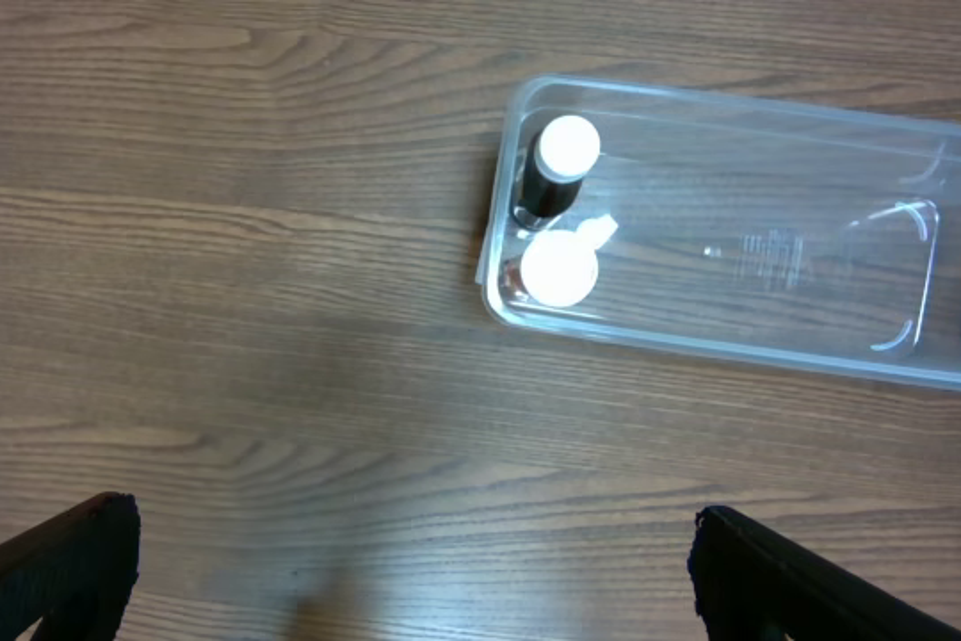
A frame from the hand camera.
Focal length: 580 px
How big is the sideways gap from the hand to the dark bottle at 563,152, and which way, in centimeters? right by 7.4 cm
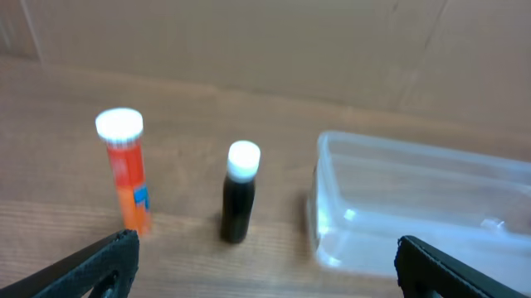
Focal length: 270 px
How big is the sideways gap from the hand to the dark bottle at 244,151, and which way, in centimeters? left by 2.0 cm
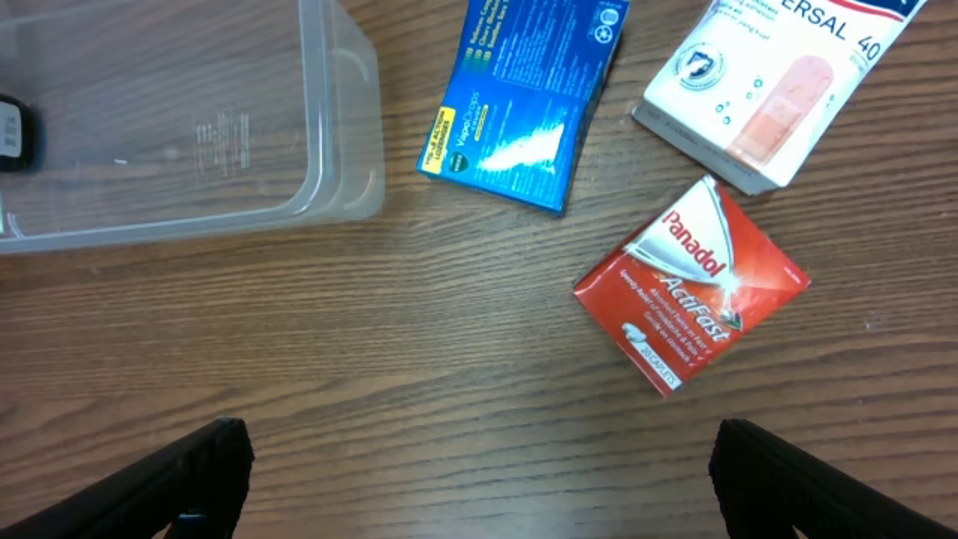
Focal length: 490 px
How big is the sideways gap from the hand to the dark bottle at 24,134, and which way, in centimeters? left by 31.4 cm
